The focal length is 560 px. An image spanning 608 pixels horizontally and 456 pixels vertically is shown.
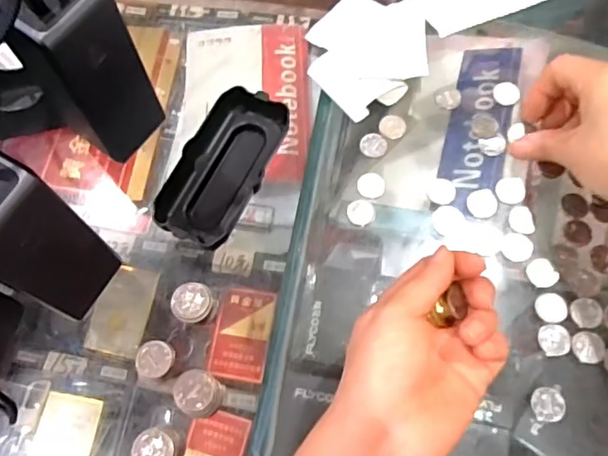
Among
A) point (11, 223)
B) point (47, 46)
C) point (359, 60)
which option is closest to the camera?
point (11, 223)

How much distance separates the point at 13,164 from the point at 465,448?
32.8 centimetres

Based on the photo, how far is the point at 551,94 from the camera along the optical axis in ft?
1.221

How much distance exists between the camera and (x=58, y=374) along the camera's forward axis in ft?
1.713

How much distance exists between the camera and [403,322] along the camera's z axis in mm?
282

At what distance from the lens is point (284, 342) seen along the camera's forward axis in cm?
34.9

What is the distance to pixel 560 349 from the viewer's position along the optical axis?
34.0 cm

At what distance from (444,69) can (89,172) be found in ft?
1.253

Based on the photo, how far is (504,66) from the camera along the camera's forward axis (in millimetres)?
559

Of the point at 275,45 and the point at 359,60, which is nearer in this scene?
the point at 359,60

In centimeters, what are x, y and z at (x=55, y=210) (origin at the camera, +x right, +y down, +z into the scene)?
(-12.1, -0.8, 26.7)

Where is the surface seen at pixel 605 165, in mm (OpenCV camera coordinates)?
(166, -35, 316)

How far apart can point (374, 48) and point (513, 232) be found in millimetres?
163

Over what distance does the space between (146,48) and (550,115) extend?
44.7 cm

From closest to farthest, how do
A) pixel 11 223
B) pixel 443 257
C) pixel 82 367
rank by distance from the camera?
pixel 11 223, pixel 443 257, pixel 82 367

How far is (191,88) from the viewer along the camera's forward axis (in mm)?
607

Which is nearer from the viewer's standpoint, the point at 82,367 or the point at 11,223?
the point at 11,223

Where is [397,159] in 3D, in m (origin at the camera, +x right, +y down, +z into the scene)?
(0.088, -0.065, 0.536)

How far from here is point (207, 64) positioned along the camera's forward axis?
61.3 cm

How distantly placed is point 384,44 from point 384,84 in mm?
39

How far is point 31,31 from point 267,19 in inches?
17.05

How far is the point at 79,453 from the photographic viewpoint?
19.34 inches

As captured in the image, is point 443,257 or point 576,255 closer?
point 443,257
